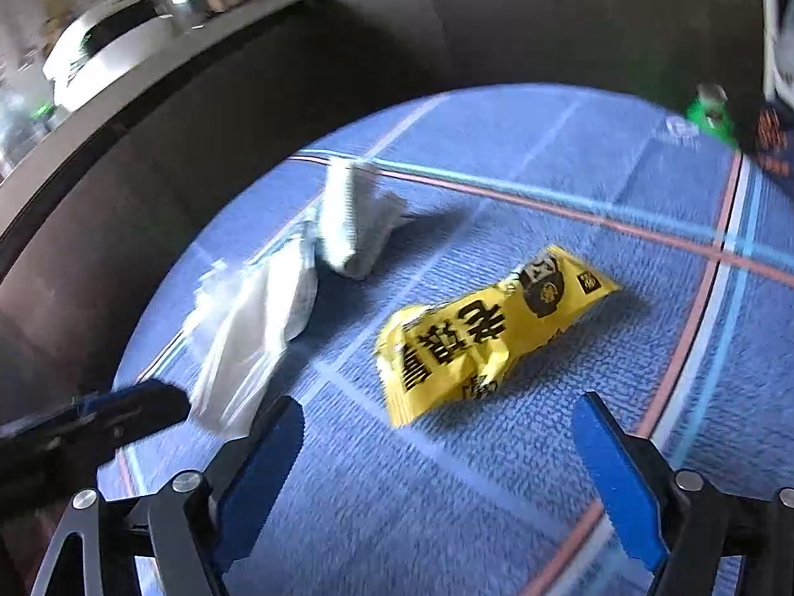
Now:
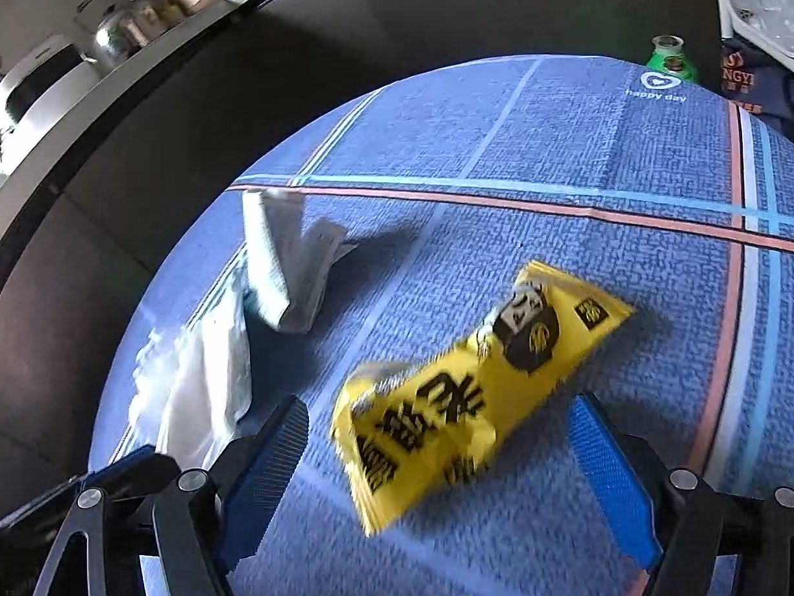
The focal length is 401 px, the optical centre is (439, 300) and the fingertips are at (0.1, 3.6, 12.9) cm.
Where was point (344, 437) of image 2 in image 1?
[389, 349]
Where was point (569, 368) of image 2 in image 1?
[567, 323]
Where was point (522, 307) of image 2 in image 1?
[540, 267]
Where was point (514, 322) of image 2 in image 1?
[533, 275]
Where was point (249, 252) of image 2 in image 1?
[325, 207]
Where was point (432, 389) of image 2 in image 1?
[468, 312]
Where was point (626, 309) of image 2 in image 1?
[616, 286]
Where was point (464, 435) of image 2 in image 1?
[484, 354]
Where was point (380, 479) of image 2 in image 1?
[414, 381]
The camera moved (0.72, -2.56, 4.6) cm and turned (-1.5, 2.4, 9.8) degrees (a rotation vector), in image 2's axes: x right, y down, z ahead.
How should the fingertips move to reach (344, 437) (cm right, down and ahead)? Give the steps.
In image 1: (389, 349)
Lens distortion: too large to triangulate
Depth ≈ 12.1 cm
Right of the camera ≈ -3.1 cm
Down from the camera ≈ 4.4 cm
From the fingertips = (right, down, depth) − fingertips = (-3.1, 4.4, 12.1) − (0.1, 3.6, 12.9) = (-3.2, 0.8, -0.8) cm
Between the fingers? maybe
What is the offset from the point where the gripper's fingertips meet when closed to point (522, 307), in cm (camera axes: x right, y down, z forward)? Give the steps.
In image 1: (540, 267)
Lens distortion: small
With the camera's turn undone = (540, 267) rotated by (1.5, -2.4, -9.8) degrees = (515, 242)
Disparity in y = 242 − 307 = -65 px
Pixels from centre = 242 − 300 = -58 px
Depth = (focal length × move down − pixels from centre × move ahead) ÷ disparity = (401 × (-2.56) − (-58) × 4.6) ÷ (-65) = (-1026.56 − (-266.8)) ÷ (-65) = -759.76 ÷ (-65) = 11.7 cm
Right of the camera = (x − centre x) × depth ÷ focal length = (522 − 439) × 11.7 ÷ 401 = 2.4 cm
Down from the camera = (y − centre y) × depth ÷ focal length = (307 − 300) × 11.7 ÷ 401 = 0.2 cm
From the fingertips = (right, down, depth) − fingertips = (2.4, 0.2, 11.7) − (0.1, 3.6, 12.9) = (2.3, -3.4, -1.2) cm
Between the fingers? no
